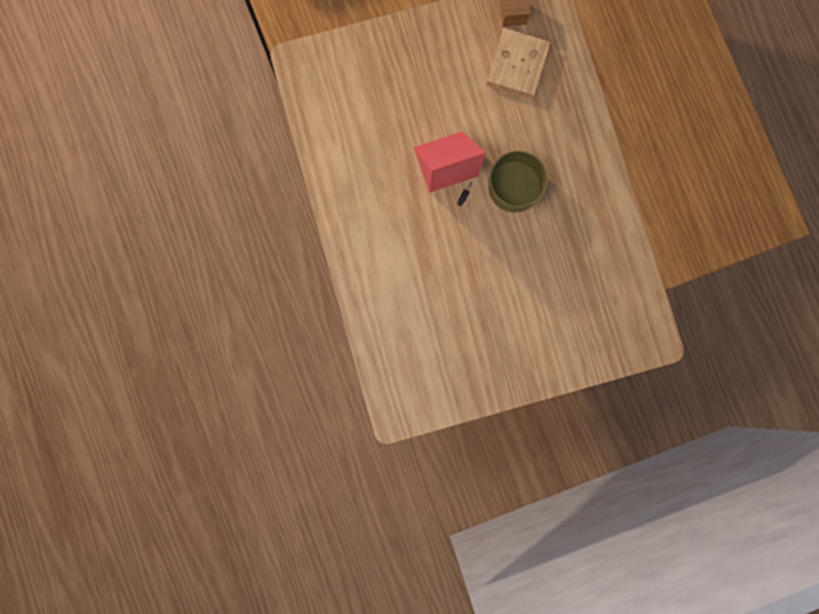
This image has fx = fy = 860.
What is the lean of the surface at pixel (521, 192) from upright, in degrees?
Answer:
90
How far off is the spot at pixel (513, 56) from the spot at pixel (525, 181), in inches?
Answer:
6.9
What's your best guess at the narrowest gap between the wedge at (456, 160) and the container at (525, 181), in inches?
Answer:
0.5
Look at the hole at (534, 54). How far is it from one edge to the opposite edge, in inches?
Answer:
0.5
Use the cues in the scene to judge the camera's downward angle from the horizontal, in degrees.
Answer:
83
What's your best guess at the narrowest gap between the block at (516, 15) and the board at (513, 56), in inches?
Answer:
0.3
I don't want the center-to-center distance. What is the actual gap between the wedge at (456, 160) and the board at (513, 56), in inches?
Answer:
3.0
